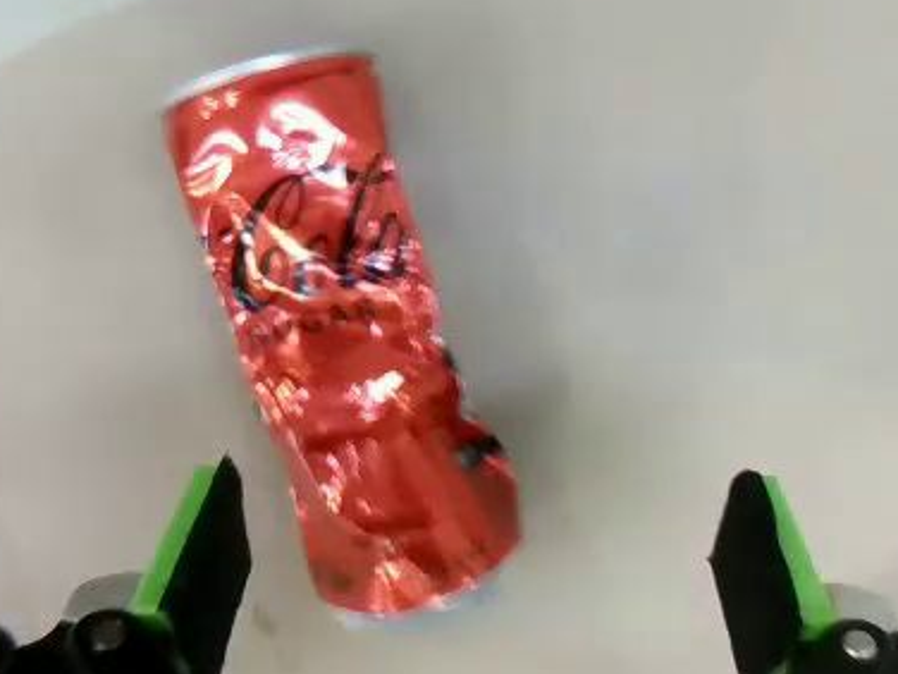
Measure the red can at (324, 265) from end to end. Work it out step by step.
Real size ≈ 12.0 cm
Edges: (256, 63), (440, 604)
Size in pixels = √((440 − 256)² + (604 − 63)²) = 571 px
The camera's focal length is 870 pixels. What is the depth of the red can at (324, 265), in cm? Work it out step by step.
Depth = focal length × real size / size in pixels = 870 × 12.0 / 571 = 18.3 cm
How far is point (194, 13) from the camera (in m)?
0.219
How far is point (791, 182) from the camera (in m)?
0.224
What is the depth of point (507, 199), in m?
0.222
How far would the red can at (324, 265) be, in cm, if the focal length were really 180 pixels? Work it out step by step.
Depth = focal length × real size / size in pixels = 180 × 12.0 / 571 = 3.8 cm
